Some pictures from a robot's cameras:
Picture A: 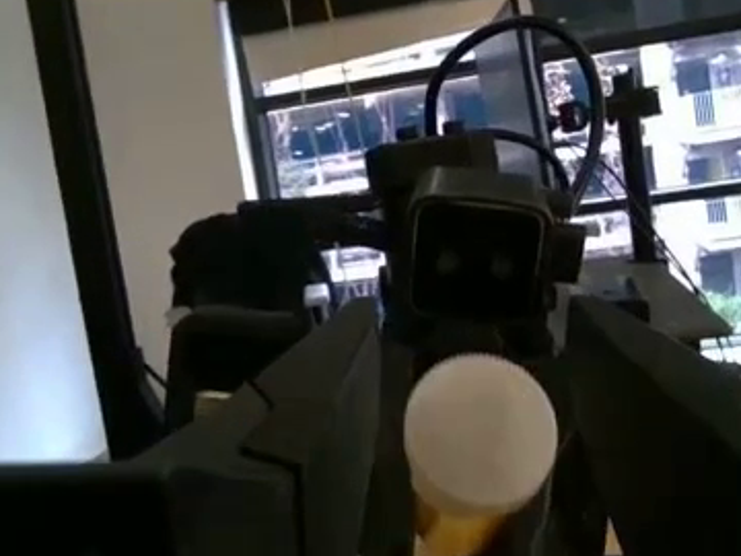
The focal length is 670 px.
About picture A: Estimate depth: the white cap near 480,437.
112 millimeters
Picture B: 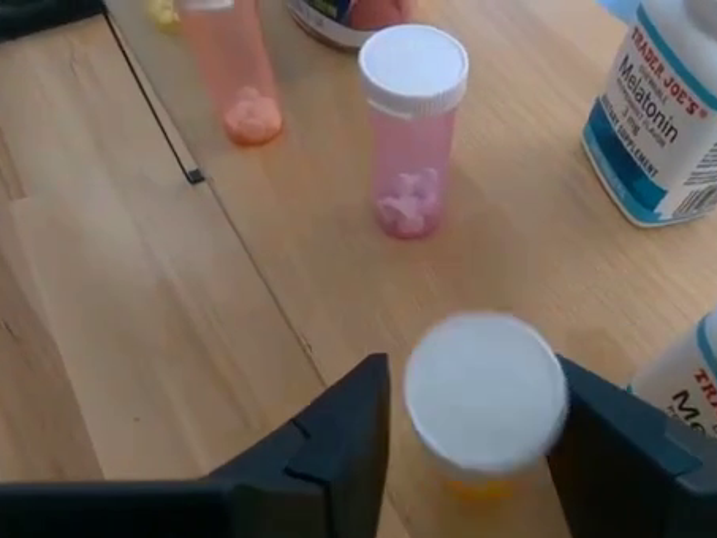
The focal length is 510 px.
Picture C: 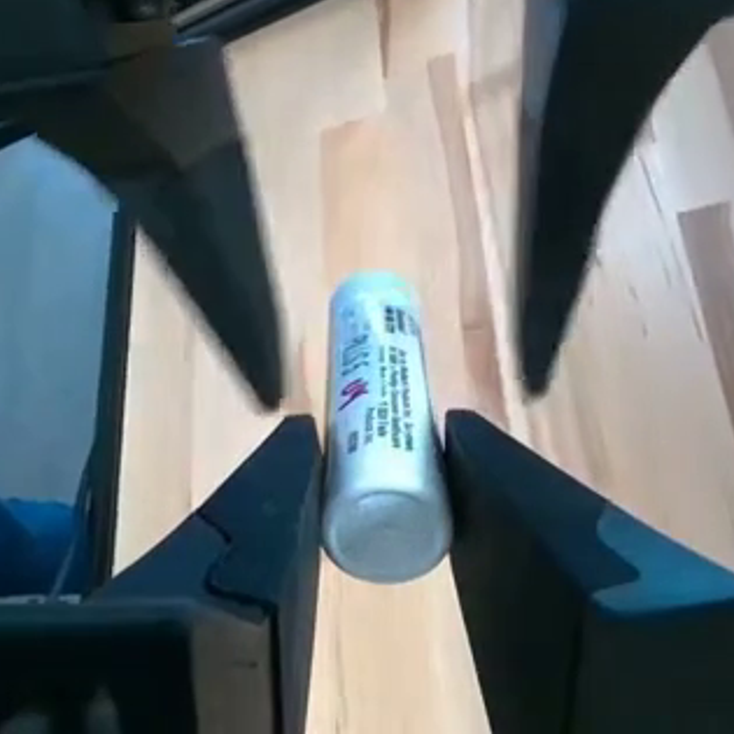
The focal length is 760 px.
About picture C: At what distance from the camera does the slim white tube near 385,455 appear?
94 millimeters
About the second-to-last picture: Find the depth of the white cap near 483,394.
83 millimeters
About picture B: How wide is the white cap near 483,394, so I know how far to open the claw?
26 millimeters
